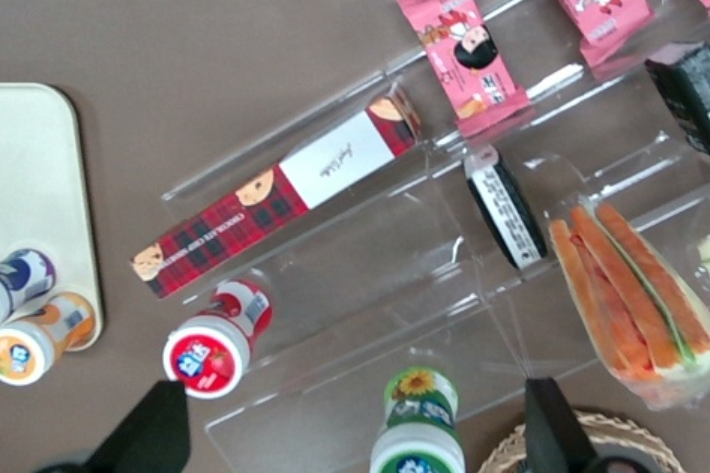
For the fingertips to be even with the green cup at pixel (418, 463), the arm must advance 15 centimeters.
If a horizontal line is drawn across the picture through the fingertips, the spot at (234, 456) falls below it.
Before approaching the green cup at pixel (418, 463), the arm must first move 2 centimeters to the right and 12 centimeters down.
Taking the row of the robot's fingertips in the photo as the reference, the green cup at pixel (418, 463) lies below it.
